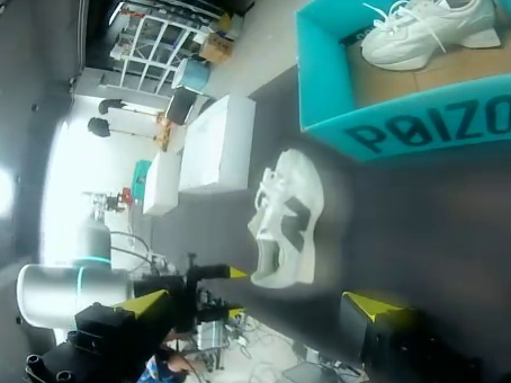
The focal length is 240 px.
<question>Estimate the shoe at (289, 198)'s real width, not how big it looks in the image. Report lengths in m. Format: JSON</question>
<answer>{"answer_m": 0.12}</answer>
